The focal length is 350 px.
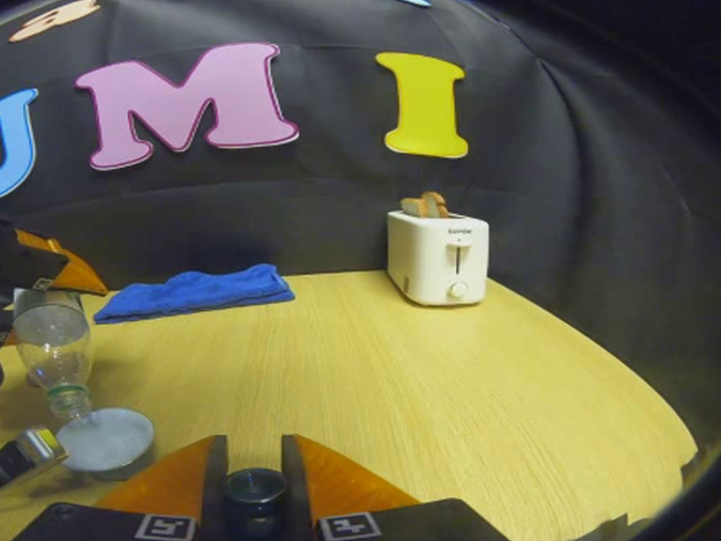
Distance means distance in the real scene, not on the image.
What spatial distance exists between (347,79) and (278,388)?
0.608 m

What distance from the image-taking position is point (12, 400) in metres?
0.227

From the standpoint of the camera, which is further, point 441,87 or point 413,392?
point 441,87

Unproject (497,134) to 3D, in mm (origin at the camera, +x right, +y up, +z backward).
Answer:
(336, 351, -683)

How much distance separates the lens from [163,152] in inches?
20.05

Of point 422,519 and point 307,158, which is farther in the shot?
point 307,158

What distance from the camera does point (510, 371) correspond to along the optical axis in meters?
0.372

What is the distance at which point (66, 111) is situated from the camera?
0.398 metres

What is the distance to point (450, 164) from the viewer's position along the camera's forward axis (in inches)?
26.93

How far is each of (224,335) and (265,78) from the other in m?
0.518

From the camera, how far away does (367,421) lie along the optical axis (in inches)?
11.22

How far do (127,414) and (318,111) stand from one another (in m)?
0.611

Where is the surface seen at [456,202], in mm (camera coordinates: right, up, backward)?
(218, 169, -722)

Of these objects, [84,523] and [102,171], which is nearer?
[84,523]

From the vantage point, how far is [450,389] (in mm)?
339

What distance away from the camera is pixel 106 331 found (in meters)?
0.432

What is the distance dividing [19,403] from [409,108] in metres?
0.850
